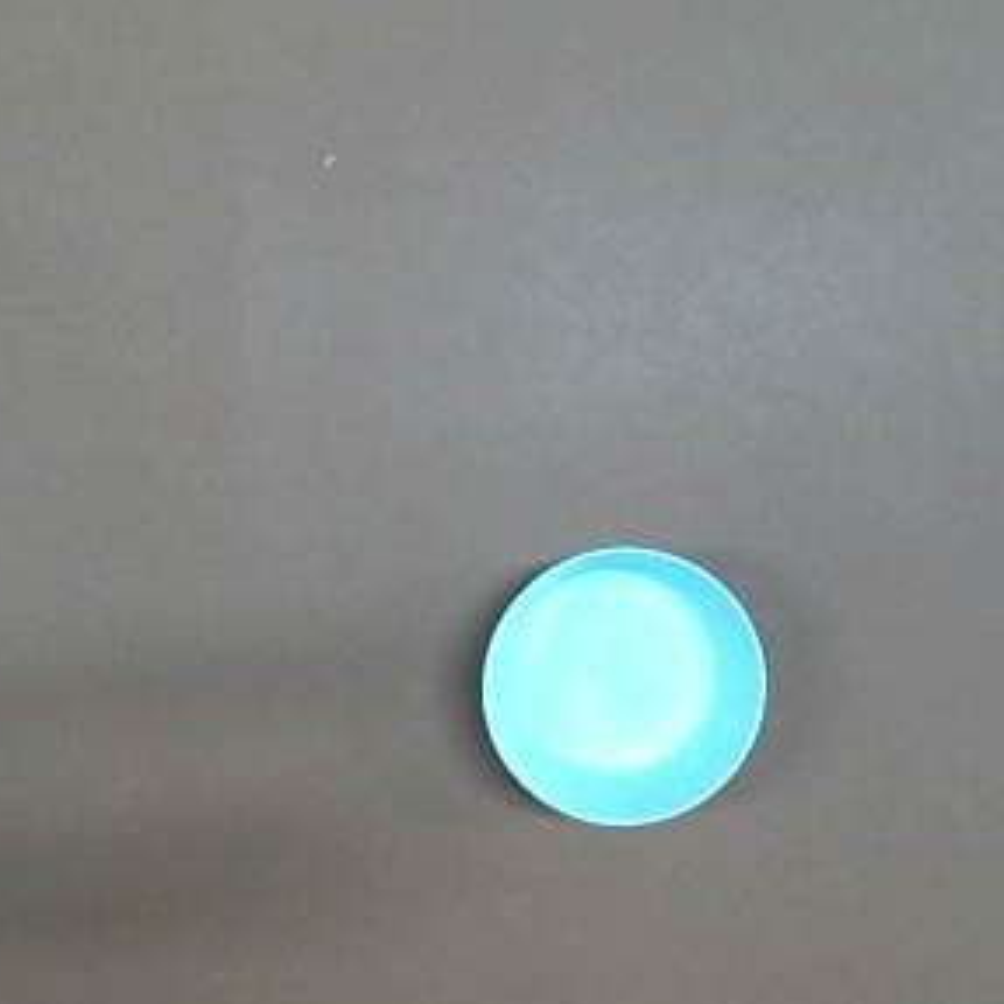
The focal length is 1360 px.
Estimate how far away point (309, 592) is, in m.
0.614
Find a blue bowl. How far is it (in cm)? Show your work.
Position in the image: (624, 687)
Opposite edges: (481, 687), (767, 687)
Span in the image = 767 - 481 = 286 px
Actual span ~ 12.3 cm
Depth = focal length * actual span / span in the image = 1360 * 12.3 / 286 = 58.5 cm
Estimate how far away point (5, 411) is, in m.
0.609
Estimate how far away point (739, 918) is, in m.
0.626
